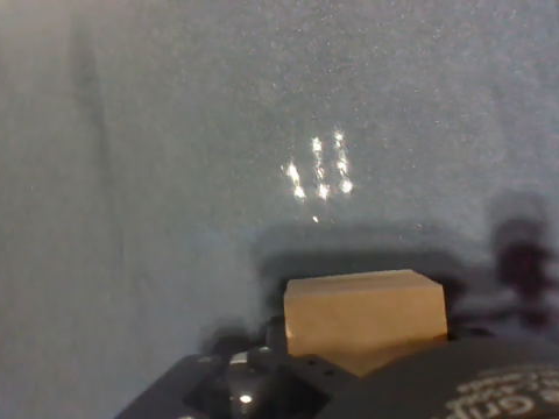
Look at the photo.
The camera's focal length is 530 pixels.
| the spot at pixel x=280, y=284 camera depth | 25.9cm |
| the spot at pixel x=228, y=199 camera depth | 26.0cm |
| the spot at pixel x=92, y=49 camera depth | 26.2cm |
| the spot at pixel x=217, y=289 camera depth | 26.0cm |
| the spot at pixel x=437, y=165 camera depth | 25.6cm |
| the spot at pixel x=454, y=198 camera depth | 25.6cm |
